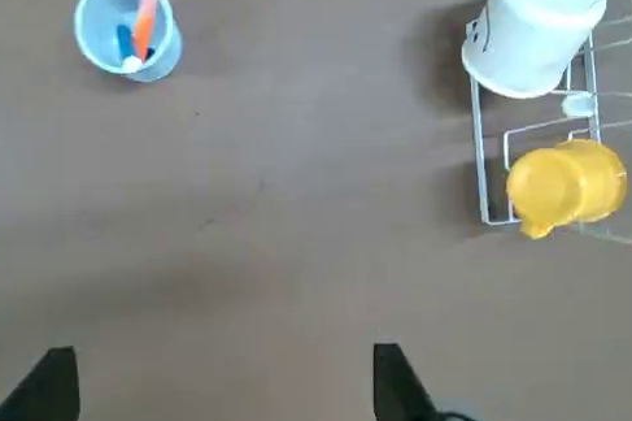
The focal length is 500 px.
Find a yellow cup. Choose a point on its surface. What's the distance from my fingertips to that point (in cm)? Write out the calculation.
Where the fingertips would meet: pixel (229, 347), depth ≈ 15.6 cm
Yellow cup: pixel (574, 181), depth ≈ 40.5 cm
Ahead = object depth - fingertip depth = 40.5 - 15.6 = 24.9 cm
Right of the fingertips ≈ 26.6 cm
Down from the fingertips ≈ -4.6 cm
Total distance = sqrt(ahead^2 + right^2 + down^2) = sqrt(24.9^2 + 26.6^2 + (-4.6)^2) = 36.7 cm
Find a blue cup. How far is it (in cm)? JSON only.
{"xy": [109, 3], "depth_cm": 48.2}
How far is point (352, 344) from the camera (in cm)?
57.8
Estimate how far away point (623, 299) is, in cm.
57.2
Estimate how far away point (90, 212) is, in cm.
56.8
